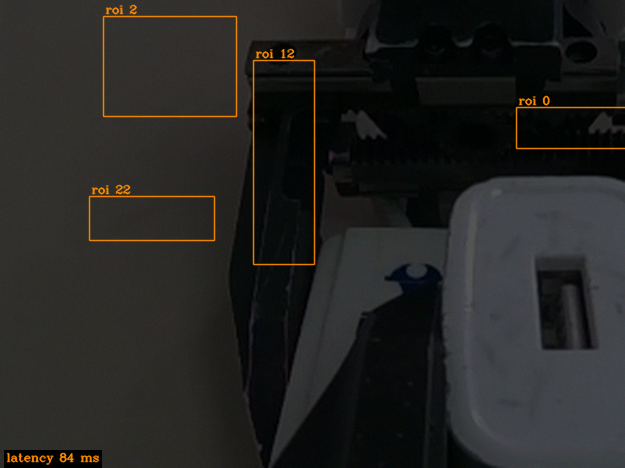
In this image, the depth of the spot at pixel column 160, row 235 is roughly 21.6 cm.
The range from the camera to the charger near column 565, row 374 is 7.1 cm.
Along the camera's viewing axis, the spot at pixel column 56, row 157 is 24.5 cm out.
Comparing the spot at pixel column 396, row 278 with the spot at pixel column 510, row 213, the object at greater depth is the spot at pixel column 396, row 278.
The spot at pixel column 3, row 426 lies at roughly 17.7 cm from the camera.
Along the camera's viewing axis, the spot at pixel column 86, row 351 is 18.9 cm out.
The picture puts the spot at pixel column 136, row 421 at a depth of 17.4 cm.
